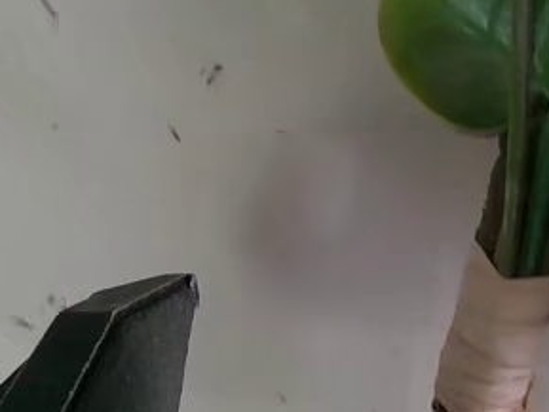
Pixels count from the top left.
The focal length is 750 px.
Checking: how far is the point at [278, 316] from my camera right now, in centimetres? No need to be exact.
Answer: ~12 centimetres
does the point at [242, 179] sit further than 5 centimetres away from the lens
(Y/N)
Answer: Y
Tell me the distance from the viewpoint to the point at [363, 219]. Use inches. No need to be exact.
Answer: ~5 inches
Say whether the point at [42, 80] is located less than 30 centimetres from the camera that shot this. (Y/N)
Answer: Y
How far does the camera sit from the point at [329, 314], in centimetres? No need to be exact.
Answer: ~12 centimetres
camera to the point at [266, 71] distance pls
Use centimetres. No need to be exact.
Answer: ~11 centimetres
